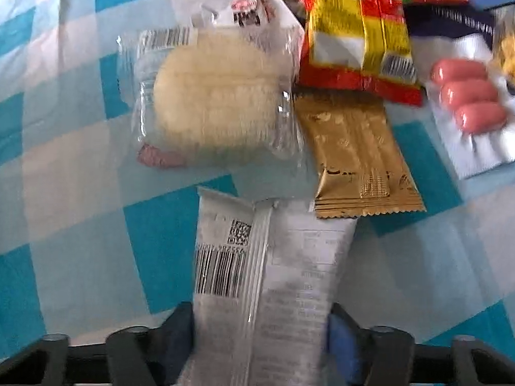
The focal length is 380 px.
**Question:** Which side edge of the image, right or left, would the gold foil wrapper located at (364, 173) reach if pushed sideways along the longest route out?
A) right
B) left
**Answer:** B

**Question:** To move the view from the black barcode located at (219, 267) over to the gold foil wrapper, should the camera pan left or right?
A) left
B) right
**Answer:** B

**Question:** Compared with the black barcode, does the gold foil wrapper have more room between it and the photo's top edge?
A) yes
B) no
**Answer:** B

